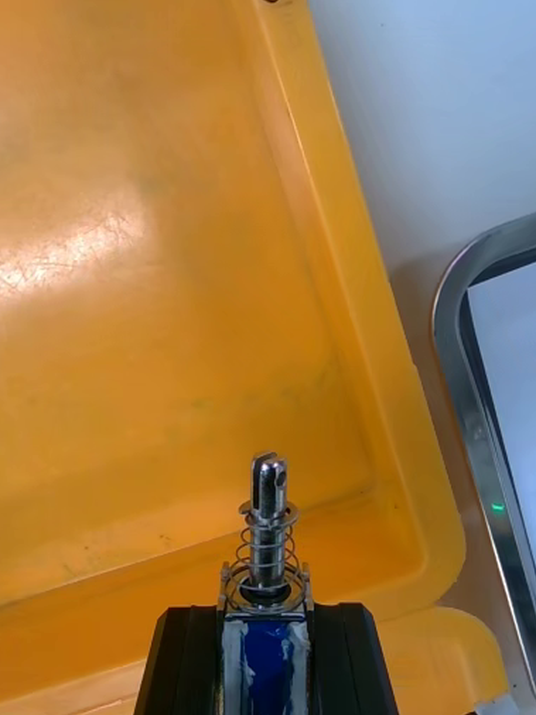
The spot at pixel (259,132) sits 0.234 metres from the camera.
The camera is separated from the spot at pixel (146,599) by 0.252 metres.
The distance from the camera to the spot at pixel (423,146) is 0.239 metres.
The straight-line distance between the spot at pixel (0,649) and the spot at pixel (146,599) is 0.071 metres.
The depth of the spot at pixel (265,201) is 0.240 metres.
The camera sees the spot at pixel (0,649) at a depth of 0.252 metres.
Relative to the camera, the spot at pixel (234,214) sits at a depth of 0.241 metres.
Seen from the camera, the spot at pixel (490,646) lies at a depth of 0.216 metres.
